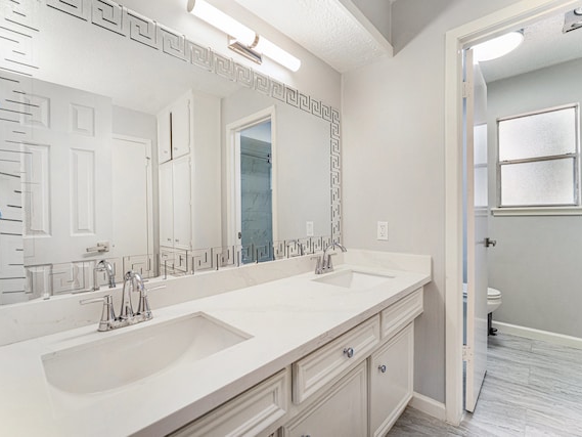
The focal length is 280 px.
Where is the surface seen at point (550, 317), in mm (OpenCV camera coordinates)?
(2275, 869, 2430)

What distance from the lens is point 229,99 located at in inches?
49.9

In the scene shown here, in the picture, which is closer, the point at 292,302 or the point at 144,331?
the point at 144,331

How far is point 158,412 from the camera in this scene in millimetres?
472

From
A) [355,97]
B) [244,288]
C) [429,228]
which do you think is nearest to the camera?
[244,288]

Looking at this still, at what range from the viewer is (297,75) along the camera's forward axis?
158 cm

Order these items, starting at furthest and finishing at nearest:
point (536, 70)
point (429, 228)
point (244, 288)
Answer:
point (536, 70)
point (429, 228)
point (244, 288)

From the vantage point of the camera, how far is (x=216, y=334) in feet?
2.95

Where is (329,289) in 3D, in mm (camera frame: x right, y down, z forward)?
(178, 323, 1267)

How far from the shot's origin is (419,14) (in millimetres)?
1585

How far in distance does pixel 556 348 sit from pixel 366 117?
252cm

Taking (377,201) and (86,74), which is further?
(377,201)

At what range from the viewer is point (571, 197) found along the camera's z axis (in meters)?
2.34

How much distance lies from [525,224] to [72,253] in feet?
10.8

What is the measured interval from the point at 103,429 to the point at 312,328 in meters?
0.53

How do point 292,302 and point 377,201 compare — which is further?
point 377,201

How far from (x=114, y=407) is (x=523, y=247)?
3.20 m

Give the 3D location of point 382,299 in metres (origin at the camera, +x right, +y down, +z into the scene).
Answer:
(0.36, 0.32, 1.11)

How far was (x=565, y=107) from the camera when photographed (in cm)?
235

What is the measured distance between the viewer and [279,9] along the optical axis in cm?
129

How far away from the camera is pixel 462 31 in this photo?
4.64ft

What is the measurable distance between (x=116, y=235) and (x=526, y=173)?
3.23 metres

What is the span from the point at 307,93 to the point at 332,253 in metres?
1.00
